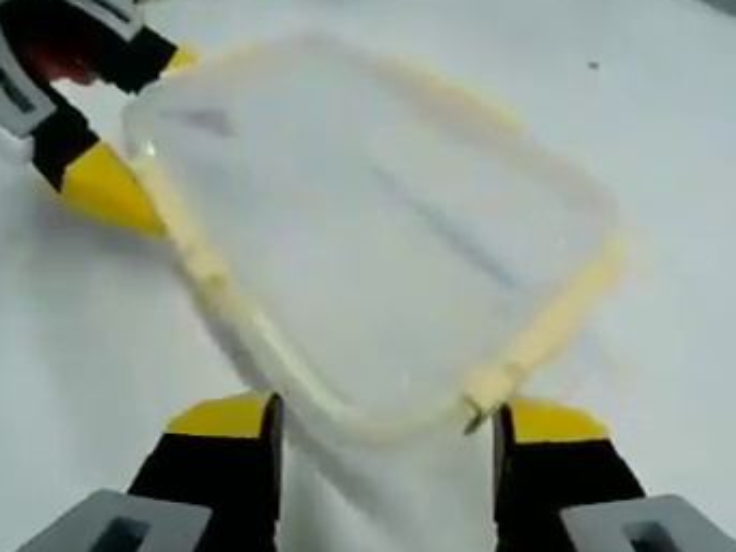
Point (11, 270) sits 0.193 m from the camera.
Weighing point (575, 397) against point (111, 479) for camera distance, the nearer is point (111, 479).
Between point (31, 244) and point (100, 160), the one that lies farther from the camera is point (31, 244).
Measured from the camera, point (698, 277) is 0.188 m away.
